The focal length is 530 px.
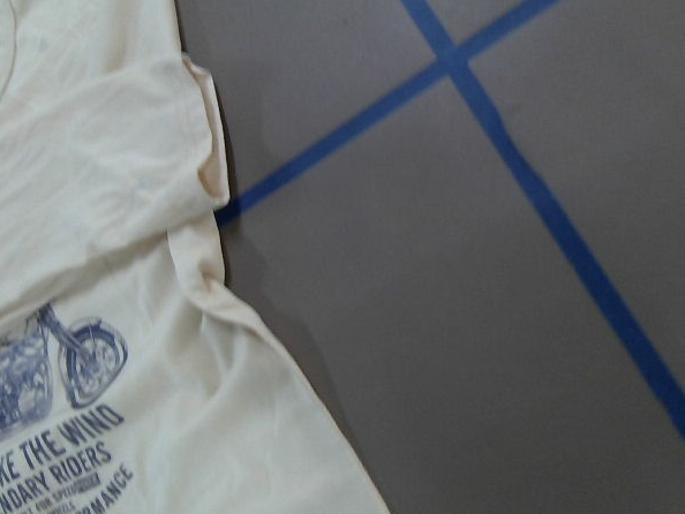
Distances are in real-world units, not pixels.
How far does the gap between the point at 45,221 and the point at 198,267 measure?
0.11 meters

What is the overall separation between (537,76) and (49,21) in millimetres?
305

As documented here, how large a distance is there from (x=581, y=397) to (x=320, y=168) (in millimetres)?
159

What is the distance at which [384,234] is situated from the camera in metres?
0.26

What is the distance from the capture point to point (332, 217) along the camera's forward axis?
10.42 inches

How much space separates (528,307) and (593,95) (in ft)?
0.31

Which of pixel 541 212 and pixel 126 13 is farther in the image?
pixel 126 13

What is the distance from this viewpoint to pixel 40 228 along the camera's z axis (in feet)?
1.05

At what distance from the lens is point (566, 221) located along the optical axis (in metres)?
0.23

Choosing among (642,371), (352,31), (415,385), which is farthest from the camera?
(352,31)

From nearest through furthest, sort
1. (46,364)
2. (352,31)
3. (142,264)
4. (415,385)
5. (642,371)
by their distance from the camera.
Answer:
(642,371) → (415,385) → (352,31) → (142,264) → (46,364)

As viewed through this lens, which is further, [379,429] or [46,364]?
[46,364]

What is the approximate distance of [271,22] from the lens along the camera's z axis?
28.5cm

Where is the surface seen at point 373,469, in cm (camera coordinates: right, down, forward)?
(1.4, 9.9, 24.7)

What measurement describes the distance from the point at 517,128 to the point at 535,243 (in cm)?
5.2

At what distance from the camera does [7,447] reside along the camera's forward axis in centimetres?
32.7

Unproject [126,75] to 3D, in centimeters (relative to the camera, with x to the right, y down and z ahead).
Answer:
(-12.6, -10.6, 31.2)

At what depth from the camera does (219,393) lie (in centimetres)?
27.6

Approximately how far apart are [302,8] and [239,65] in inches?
1.76

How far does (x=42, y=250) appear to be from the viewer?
1.046ft

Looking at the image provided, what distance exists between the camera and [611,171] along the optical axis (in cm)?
22.1

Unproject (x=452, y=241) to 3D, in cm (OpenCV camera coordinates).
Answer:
(5.0, -0.7, 24.3)

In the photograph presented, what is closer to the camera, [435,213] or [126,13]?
[435,213]
